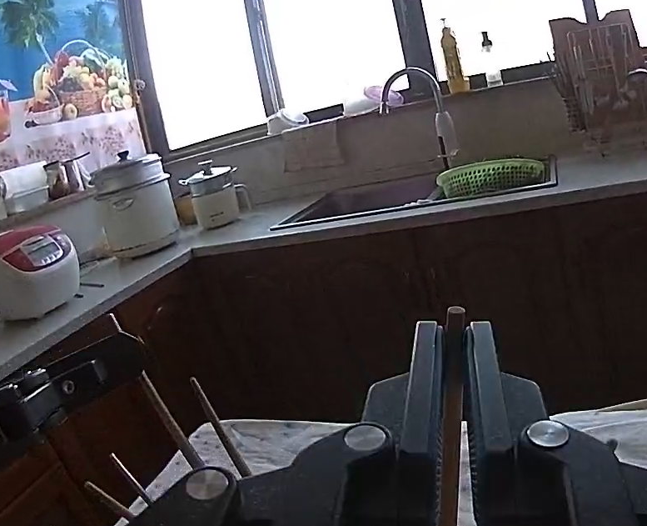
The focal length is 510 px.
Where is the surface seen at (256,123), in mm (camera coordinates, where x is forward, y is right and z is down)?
(2136, -299, -581)

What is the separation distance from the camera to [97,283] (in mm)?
1398

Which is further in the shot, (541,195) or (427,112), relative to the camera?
(427,112)

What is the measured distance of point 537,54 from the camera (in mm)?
1579

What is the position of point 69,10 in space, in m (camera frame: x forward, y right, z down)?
(1.864, -1.186, -1.026)

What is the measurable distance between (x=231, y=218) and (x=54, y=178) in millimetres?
706

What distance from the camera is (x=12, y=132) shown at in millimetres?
1647

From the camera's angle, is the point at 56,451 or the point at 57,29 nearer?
the point at 56,451

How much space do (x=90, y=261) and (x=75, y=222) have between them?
0.515ft

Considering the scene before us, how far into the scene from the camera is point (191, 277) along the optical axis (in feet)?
5.056

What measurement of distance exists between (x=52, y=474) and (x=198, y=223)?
3.316 feet

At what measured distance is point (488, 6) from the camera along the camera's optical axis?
159.9 cm

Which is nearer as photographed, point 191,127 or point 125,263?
point 125,263

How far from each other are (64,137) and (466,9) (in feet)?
5.450

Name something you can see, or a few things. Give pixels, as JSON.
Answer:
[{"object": "wooden chopstick", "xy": [449, 474]}]

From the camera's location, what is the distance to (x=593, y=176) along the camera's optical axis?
1099 mm

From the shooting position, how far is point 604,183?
1.029 meters

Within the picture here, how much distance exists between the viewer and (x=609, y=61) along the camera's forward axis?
3.884 ft
